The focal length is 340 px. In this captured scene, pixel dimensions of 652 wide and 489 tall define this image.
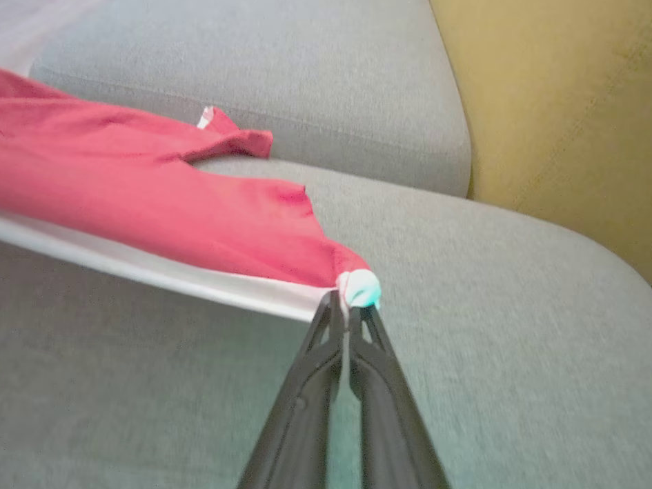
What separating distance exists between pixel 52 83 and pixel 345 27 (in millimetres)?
378

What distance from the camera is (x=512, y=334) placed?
19.7cm

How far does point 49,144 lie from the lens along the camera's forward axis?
21.8 centimetres

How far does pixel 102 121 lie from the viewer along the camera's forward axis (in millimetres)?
244

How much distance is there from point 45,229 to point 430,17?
781 millimetres

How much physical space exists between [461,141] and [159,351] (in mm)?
423

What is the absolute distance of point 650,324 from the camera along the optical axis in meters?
0.240

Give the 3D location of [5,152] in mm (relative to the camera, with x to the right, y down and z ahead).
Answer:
(-183, -53, 200)

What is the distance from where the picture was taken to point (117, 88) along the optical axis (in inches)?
15.29

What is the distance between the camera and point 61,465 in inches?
4.59

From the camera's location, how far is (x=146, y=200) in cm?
19.1

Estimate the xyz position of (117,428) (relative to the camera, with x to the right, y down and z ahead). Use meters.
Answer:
(-0.081, 0.071, 0.127)

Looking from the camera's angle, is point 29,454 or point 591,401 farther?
point 591,401

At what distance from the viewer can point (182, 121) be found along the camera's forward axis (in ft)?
1.295

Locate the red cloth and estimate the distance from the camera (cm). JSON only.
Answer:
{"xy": [107, 190], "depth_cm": 19.1}

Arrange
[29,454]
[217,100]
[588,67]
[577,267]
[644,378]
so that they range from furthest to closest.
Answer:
[217,100]
[588,67]
[577,267]
[644,378]
[29,454]

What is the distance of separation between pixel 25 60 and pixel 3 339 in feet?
4.084

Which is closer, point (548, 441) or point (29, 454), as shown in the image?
point (29, 454)
